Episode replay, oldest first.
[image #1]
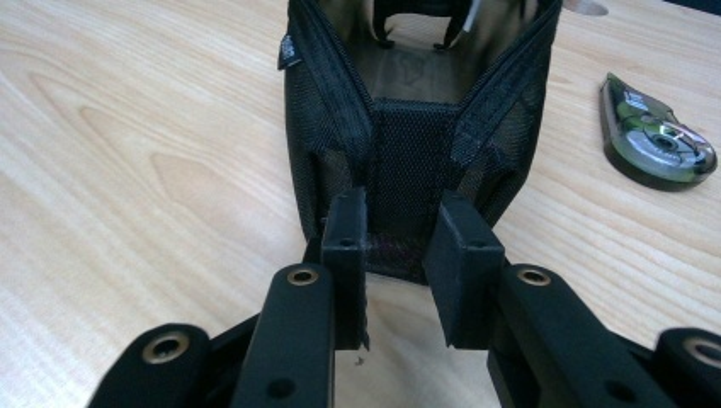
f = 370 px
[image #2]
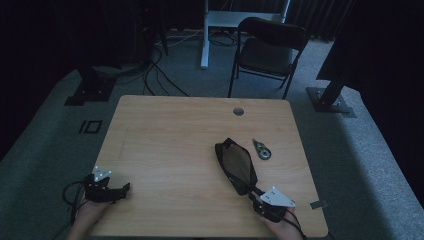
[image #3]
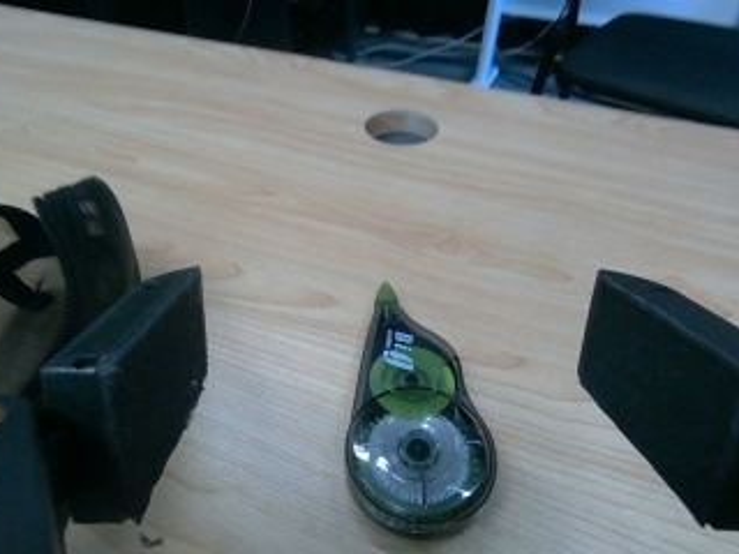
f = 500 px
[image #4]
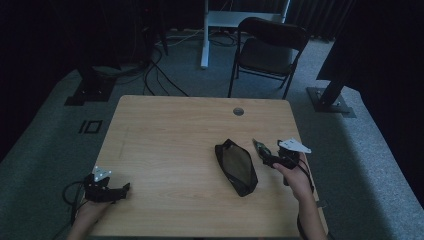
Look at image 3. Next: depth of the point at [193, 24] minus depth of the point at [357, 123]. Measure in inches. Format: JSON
{"result_in": 38.2}

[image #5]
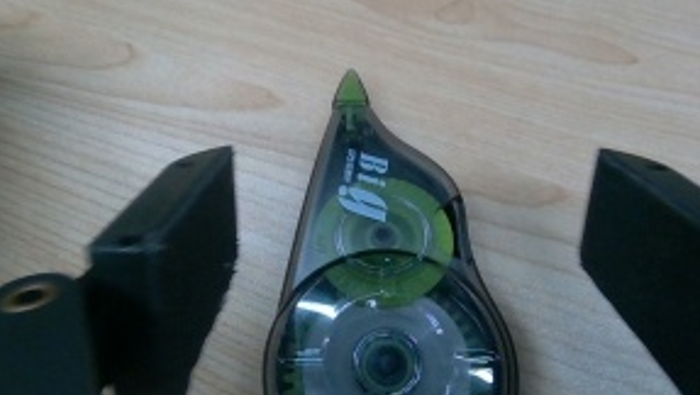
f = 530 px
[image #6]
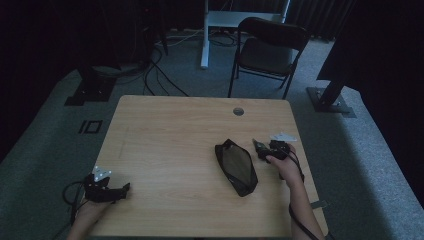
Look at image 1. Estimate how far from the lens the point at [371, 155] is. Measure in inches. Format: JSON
{"result_in": 3.4}

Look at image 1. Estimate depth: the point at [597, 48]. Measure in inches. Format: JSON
{"result_in": 11.8}

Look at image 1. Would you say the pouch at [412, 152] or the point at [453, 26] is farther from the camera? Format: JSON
{"result": "point at [453, 26]"}

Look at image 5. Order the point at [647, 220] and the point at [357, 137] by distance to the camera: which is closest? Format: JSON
{"result": "point at [647, 220]"}

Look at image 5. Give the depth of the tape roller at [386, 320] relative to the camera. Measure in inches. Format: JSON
{"result_in": 4.2}

